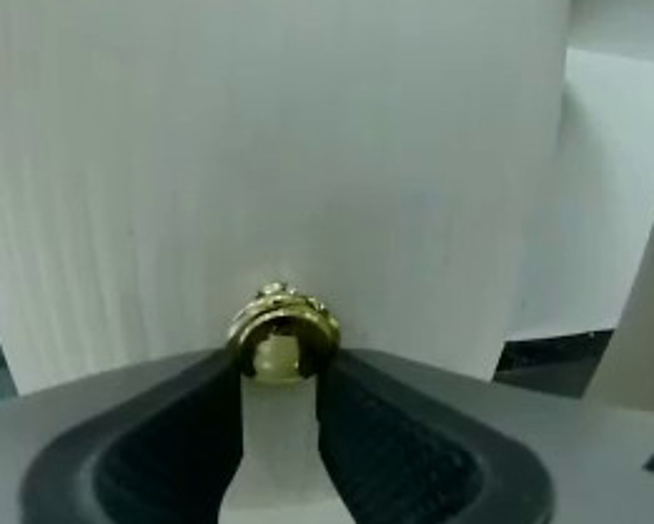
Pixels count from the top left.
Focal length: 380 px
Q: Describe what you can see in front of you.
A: My two dark gripper fingers reach in from the bottom, with a shiny brass knob between their tips. The knob is on a broad, pale panel that fills most of the view. To the right, past the panel's edge, there's a light wall with a dark strip along its base.
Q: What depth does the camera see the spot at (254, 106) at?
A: 9.8 cm
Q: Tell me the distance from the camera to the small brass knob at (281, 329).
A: 11.5 cm
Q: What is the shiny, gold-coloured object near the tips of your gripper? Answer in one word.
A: Knob
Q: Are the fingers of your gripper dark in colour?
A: Yes, they're dark.
